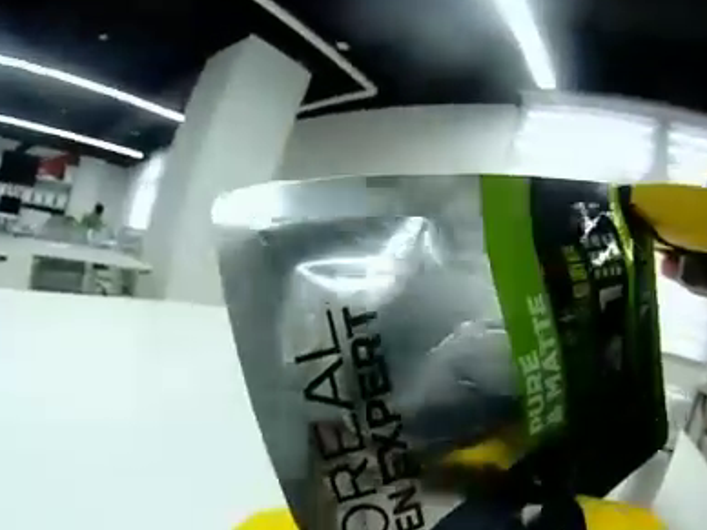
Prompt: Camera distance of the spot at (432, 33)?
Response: 2.451 metres

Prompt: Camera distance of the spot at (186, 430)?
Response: 0.287 metres

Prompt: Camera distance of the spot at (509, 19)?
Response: 1.748 metres

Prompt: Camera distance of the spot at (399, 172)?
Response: 3.155 metres

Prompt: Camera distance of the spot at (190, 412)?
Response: 0.327 metres

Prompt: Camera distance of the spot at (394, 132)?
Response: 3.281 metres

